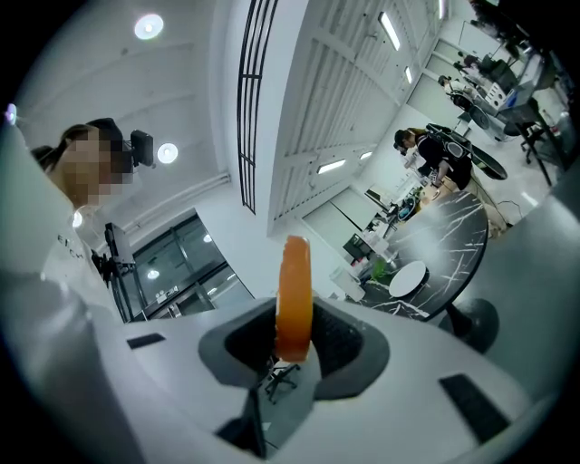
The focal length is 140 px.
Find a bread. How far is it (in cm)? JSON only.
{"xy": [294, 281], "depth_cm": 8.8}
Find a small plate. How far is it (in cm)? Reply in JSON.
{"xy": [408, 279], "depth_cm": 37.1}
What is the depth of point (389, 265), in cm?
58.4
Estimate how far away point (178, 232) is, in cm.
346.4
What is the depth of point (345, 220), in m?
4.697
